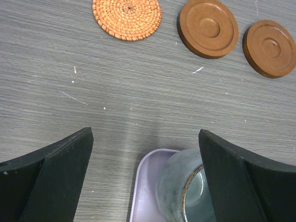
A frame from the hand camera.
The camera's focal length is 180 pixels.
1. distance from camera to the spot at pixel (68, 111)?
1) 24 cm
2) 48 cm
1) 24 cm
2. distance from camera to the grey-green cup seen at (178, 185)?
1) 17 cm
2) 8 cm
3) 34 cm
1) 17 cm
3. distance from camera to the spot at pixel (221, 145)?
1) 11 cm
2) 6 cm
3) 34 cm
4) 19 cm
1) 11 cm
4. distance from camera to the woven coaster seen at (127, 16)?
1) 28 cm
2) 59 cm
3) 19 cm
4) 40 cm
1) 28 cm
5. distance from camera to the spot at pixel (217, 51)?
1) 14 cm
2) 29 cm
2) 29 cm
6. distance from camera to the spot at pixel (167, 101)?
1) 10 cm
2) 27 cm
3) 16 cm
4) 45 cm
2) 27 cm
